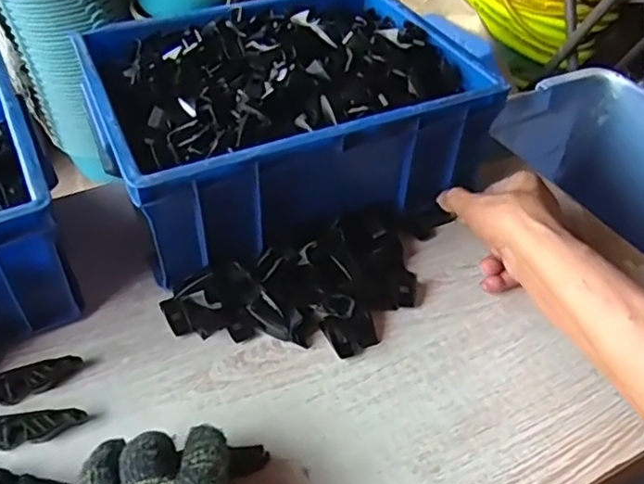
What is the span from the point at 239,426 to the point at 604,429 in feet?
0.859

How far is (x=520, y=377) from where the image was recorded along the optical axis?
1.535ft

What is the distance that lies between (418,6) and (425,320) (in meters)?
1.327

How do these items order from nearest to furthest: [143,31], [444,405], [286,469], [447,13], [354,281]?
[286,469], [444,405], [354,281], [143,31], [447,13]

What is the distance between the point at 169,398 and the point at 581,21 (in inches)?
66.73

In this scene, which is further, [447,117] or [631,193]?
[631,193]

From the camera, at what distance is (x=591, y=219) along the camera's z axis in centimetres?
58.9

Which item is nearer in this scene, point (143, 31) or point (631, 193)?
point (143, 31)

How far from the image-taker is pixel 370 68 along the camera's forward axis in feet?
1.767

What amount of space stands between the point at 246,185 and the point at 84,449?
22.2cm

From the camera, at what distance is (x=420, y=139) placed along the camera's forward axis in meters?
0.538

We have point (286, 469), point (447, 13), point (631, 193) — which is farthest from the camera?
point (447, 13)

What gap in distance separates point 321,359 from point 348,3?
0.425m

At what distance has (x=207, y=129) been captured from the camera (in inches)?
19.22

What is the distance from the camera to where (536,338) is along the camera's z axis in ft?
1.623

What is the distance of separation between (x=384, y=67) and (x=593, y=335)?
285mm

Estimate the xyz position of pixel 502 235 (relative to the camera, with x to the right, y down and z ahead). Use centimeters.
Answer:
(14.1, -0.5, 47.6)

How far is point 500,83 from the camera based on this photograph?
529 millimetres

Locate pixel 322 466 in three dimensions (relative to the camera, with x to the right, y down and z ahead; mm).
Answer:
(0, 154, 413)

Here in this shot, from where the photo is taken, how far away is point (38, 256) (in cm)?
43.5

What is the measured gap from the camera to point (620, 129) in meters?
0.919

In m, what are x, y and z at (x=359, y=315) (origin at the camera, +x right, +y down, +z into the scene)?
(0.030, 0.060, 0.490)

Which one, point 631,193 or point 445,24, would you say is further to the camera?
point 445,24
